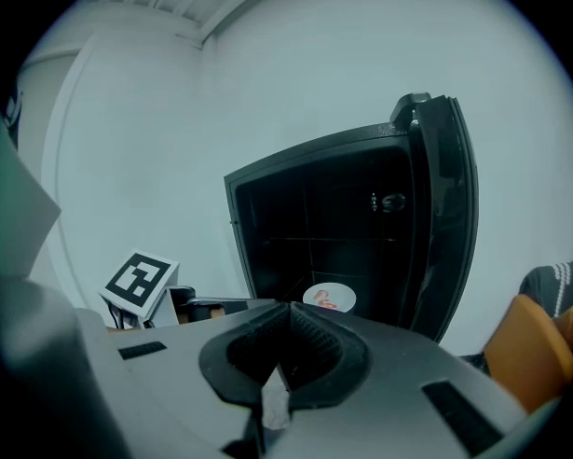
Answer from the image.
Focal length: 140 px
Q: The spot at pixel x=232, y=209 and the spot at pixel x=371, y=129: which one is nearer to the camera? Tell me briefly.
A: The spot at pixel x=371, y=129 is closer.
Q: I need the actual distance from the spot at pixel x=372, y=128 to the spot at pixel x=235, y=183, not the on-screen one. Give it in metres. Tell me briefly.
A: Estimated: 0.28 m.
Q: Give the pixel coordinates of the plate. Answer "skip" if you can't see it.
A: x=329, y=298
